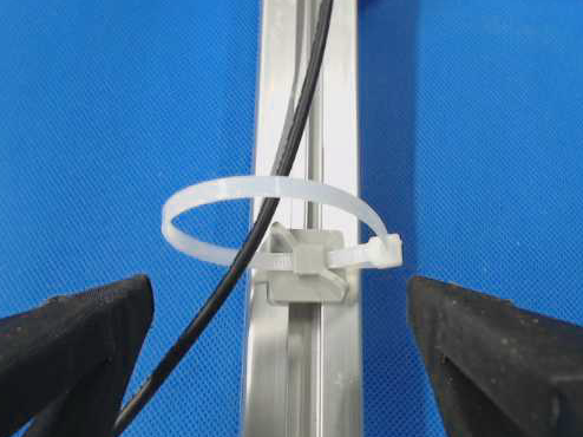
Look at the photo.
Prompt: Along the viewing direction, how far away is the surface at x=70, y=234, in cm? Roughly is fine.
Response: 22cm from the camera.

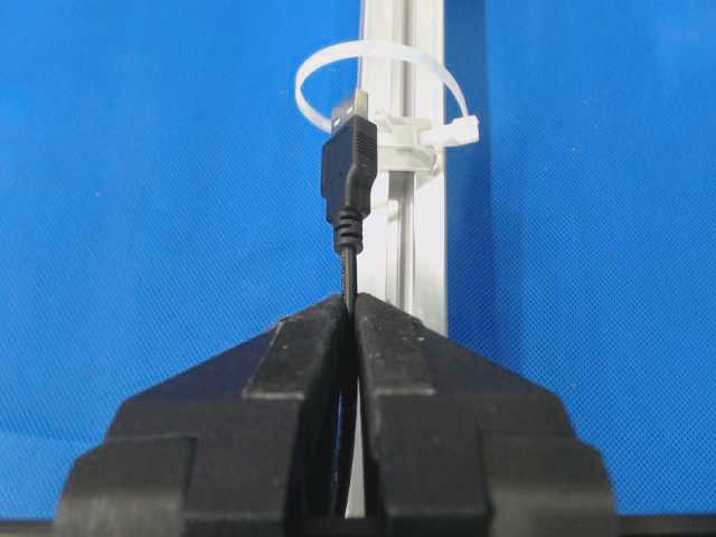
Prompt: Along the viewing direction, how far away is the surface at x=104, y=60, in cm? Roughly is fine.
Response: 28cm from the camera.

